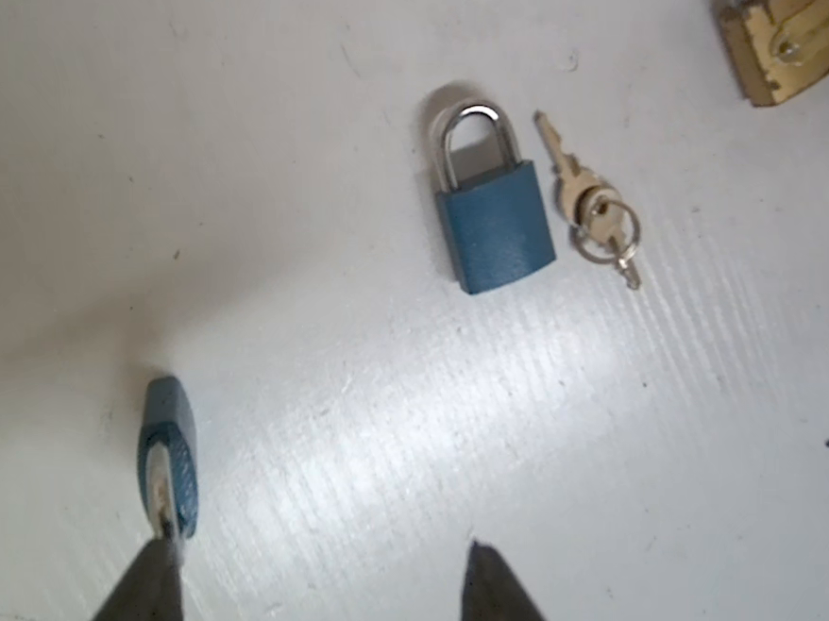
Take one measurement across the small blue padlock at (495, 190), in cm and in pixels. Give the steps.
Physical span: about 2.5 cm
Opposite edges: (439, 208), (536, 179)
Apparent span = sqrt((536 - 439)^2 + (208 - 179)^2) = 101 px
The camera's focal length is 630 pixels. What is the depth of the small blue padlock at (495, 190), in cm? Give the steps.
Depth = focal length * physical span / apparent span = 630 * 2.5 / 101 = 15.6 cm
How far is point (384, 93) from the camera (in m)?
0.151
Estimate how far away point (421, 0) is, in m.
0.150
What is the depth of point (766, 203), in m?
0.177
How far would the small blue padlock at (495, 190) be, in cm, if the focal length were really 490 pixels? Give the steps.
Depth = focal length * physical span / apparent span = 490 * 2.5 / 101 = 12.1 cm
